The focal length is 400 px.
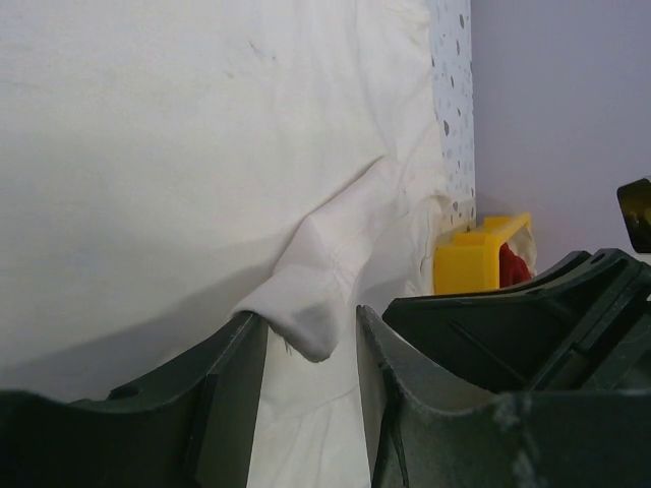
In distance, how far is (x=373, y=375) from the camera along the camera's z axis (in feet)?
0.300

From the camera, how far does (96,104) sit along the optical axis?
118mm

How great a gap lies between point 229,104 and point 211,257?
0.063 metres

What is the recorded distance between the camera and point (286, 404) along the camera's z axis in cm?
20.0

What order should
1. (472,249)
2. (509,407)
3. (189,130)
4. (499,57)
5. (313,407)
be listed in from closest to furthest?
(509,407) → (189,130) → (313,407) → (472,249) → (499,57)

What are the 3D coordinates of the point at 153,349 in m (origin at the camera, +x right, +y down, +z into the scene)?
(-0.062, 0.035, 0.136)

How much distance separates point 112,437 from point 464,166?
49.9cm

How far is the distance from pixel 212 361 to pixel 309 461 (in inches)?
6.32

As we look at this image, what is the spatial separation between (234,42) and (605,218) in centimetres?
52.9

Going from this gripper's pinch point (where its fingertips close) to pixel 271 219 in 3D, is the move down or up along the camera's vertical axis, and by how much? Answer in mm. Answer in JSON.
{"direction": "up", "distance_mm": 38}

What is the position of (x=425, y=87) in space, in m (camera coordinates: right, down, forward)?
(0.084, -0.143, 0.353)

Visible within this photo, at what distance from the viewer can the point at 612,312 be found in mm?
181

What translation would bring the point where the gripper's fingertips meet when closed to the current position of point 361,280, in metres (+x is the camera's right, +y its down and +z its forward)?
(0.027, -0.003, 0.111)

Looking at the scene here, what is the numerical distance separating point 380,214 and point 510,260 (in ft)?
0.680

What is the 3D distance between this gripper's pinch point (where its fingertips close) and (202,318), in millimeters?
43

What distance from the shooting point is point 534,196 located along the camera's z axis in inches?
21.60

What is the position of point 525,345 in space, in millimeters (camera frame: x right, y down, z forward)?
(99, 50, 201)

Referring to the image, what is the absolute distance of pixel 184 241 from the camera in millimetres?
146

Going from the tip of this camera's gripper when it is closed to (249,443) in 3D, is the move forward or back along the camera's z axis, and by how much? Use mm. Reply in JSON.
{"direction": "back", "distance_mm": 35}

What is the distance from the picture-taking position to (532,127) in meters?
0.534

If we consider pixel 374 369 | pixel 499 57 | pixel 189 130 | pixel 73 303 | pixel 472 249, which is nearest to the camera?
pixel 374 369

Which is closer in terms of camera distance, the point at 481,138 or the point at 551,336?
the point at 551,336

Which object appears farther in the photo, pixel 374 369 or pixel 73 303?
pixel 73 303

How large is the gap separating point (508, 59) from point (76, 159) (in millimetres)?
572

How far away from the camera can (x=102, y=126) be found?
12.0 centimetres

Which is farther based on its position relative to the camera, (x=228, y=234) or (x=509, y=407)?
(x=228, y=234)

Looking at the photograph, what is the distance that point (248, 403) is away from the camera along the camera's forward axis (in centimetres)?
11.2
